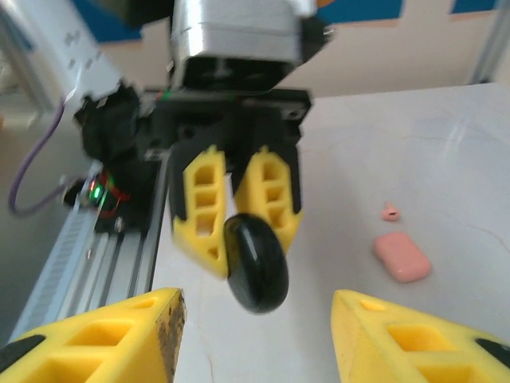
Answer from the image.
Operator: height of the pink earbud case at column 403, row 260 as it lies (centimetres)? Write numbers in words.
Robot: two centimetres
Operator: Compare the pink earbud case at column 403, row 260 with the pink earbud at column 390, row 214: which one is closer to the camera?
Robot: the pink earbud case
